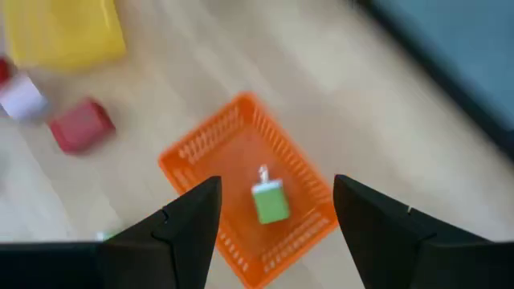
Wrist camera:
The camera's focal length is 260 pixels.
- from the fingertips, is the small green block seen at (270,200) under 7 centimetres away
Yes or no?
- no
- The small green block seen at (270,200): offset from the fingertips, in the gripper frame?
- right: 0.3 centimetres, down: 8.9 centimetres, forward: 12.8 centimetres
